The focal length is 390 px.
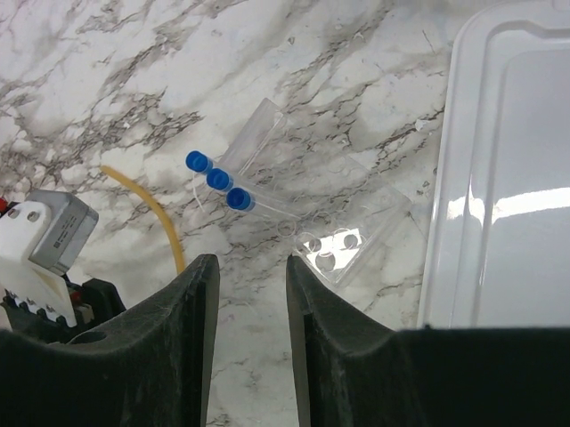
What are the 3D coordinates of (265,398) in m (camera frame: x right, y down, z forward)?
(-0.015, 0.145, 0.299)

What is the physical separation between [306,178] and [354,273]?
8.3cm

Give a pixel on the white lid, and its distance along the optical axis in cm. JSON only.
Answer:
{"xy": [526, 133], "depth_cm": 26.1}

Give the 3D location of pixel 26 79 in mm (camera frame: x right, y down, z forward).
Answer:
(-318, -165, 455)

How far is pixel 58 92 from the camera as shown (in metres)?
0.43

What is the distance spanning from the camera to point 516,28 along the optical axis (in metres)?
0.27

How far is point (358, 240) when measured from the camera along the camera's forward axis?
11.44 inches

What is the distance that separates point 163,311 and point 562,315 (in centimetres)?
25.1

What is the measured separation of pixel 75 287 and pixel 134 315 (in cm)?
16.9

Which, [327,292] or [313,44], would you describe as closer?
[327,292]

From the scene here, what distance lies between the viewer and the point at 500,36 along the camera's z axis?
0.27 m

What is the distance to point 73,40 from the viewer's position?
0.43 m

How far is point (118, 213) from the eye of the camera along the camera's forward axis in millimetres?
376

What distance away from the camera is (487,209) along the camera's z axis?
0.26 metres

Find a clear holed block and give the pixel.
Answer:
(349,235)

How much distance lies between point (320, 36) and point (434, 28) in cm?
8.8

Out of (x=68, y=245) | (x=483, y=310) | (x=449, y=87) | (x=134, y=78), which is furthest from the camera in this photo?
(x=134, y=78)

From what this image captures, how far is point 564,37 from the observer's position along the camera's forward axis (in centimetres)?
25.9

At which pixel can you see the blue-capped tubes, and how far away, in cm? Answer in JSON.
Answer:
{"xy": [219, 178], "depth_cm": 24.1}

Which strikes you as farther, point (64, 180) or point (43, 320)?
point (64, 180)
